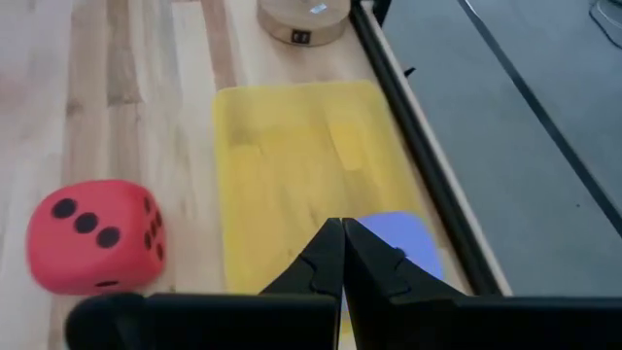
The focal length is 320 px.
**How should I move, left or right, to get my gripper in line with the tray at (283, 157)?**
left

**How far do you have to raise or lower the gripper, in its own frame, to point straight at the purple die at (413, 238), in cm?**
9.1 down

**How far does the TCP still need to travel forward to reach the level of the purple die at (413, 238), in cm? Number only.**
14.1

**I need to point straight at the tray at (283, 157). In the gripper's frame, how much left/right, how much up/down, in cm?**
4.6 left, 5.8 down

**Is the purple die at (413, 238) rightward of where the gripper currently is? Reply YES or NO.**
YES

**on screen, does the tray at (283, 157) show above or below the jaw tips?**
above

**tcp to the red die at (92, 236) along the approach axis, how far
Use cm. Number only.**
11.1

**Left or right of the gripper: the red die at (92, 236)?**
left

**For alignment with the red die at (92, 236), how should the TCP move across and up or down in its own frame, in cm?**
17.7 left, 7.1 down

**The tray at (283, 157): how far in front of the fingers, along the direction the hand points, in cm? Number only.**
27.2

